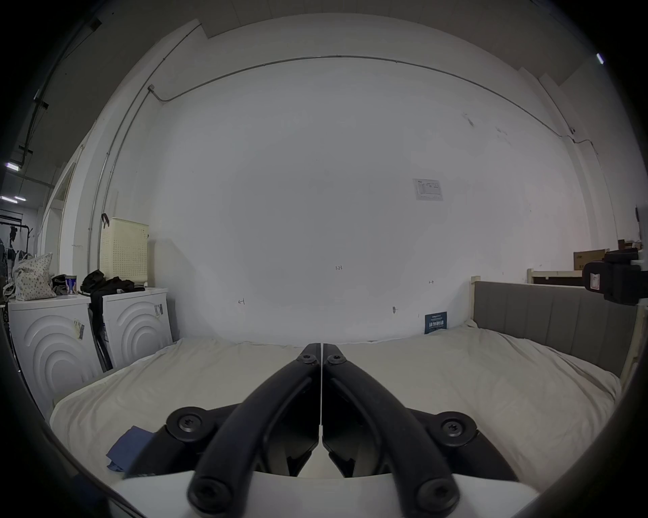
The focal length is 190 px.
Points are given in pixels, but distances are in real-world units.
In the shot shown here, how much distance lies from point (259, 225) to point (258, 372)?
0.872m

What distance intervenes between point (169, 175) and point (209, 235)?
0.828 meters

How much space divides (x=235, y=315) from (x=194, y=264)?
19.49 inches

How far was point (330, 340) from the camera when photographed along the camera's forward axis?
3.736ft

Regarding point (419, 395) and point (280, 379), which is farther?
point (419, 395)

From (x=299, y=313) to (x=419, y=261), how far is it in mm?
834

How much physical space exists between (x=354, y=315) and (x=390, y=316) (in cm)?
23.2

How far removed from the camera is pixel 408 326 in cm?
112.8

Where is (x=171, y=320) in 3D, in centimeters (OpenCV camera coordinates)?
(-123.4, 49.3, 118.8)

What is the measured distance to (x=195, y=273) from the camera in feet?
3.936

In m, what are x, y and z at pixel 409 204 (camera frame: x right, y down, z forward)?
(0.570, -0.375, 1.171)

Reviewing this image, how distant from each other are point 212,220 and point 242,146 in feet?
2.047

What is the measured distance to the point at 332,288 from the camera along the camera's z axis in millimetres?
1159

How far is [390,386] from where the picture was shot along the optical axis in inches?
22.61

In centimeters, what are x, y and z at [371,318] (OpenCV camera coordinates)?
(29.1, 36.7, 114.0)

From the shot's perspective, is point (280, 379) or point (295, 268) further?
point (295, 268)

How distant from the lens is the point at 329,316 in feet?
3.770

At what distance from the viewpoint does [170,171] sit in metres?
1.255

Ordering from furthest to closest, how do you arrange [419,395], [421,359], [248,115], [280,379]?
[248,115] → [421,359] → [419,395] → [280,379]

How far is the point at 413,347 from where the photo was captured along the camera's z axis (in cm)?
89.7

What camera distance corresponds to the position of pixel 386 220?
1.171 meters

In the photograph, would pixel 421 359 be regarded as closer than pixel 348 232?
Yes

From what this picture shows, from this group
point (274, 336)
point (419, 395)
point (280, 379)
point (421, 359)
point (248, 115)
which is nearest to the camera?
point (280, 379)
